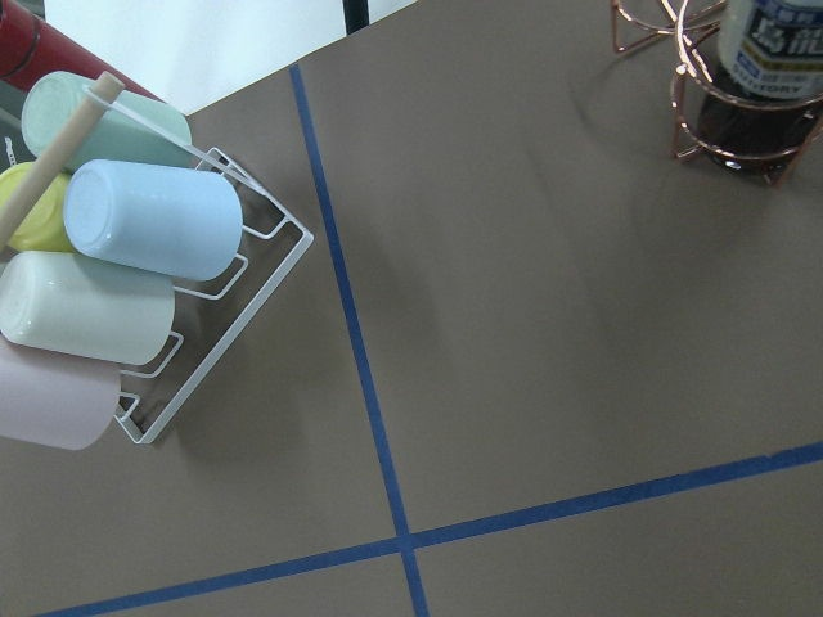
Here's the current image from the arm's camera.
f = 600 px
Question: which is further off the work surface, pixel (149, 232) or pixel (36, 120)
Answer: pixel (36, 120)

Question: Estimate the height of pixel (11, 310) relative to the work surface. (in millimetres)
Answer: 160 millimetres

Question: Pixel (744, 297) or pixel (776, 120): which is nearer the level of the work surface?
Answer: pixel (744, 297)

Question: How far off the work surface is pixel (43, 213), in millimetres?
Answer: 155 millimetres

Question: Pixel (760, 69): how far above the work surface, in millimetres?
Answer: 125 millimetres

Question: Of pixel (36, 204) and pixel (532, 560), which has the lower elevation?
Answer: pixel (532, 560)

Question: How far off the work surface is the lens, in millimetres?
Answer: 406 millimetres

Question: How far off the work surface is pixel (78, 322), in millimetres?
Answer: 139 millimetres

